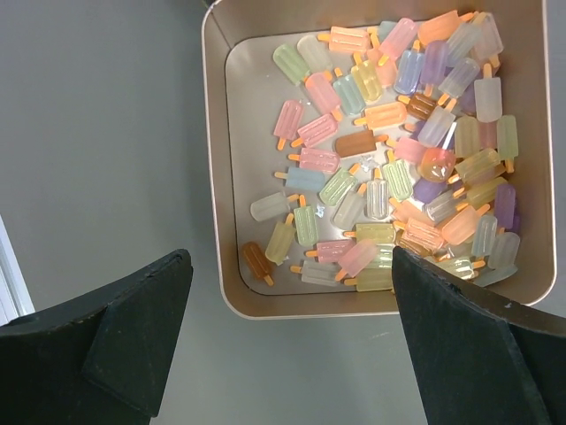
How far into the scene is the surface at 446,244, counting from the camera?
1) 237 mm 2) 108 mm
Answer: 1)
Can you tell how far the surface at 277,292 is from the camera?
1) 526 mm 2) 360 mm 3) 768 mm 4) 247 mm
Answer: 4)
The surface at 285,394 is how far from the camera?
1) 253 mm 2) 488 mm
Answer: 1)
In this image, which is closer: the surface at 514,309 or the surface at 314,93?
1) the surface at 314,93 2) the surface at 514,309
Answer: 2)
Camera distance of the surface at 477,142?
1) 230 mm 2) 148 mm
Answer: 1)
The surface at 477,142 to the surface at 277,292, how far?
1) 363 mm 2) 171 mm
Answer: 2)
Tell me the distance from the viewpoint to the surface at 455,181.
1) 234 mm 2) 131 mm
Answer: 1)
